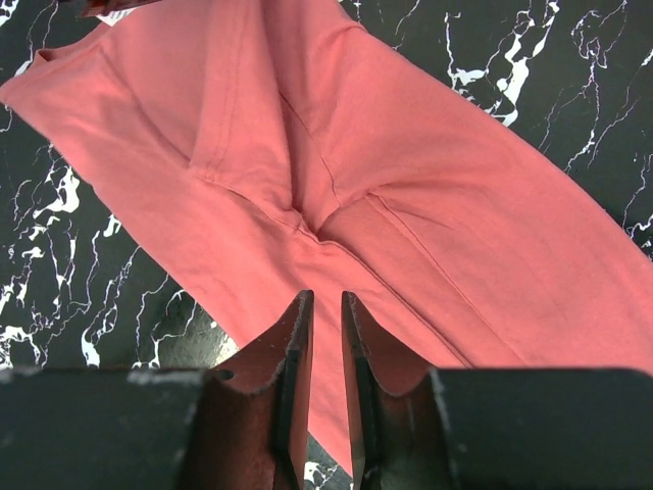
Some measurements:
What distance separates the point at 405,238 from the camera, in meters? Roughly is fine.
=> 0.28 m
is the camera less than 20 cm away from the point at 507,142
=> No
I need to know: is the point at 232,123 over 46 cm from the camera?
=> No
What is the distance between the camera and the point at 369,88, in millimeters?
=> 271 mm
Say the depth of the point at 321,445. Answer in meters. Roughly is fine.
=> 0.31 m
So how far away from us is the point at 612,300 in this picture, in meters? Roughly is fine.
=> 0.26 m
